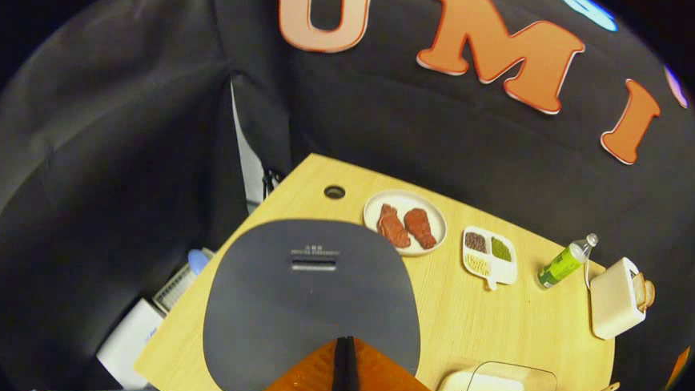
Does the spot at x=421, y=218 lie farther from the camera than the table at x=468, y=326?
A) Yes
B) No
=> A
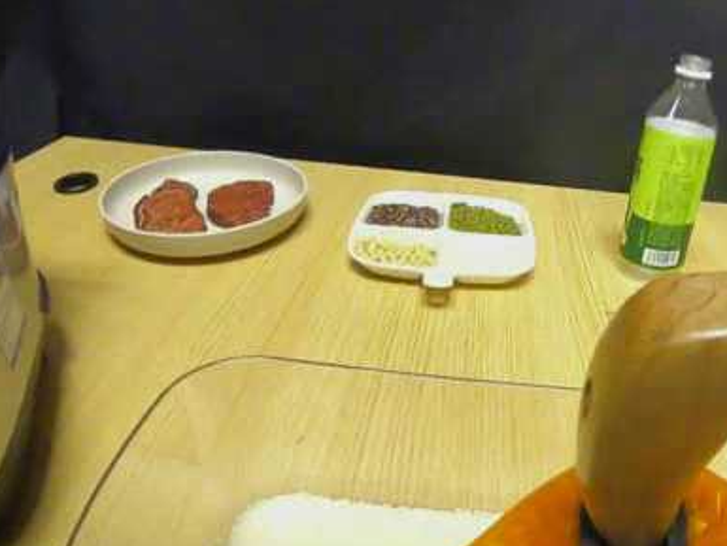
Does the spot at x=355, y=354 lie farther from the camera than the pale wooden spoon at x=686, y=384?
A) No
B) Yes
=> B
